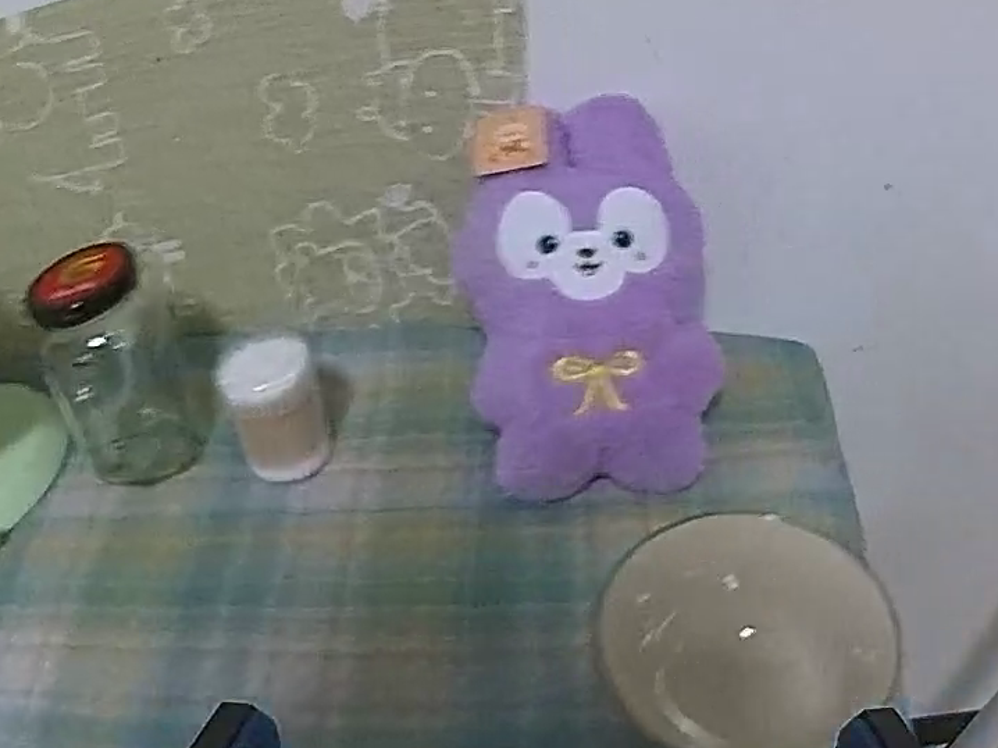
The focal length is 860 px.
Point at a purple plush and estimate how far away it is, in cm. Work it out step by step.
Location: (580, 252)
Edge pixels: (476, 316), (701, 285)
Span in the image = √((701 − 476)² + (316 − 285)²) = 227 px
Actual span ≈ 12.3 cm
Distance from the camera = focal length × actual span ÷ span in the image = 860 × 12.3 ÷ 227 = 46.6 cm
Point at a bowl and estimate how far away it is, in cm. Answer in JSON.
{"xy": [742, 634], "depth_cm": 37.8}
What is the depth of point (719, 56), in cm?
43.9
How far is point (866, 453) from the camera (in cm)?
66.9
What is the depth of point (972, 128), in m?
0.460
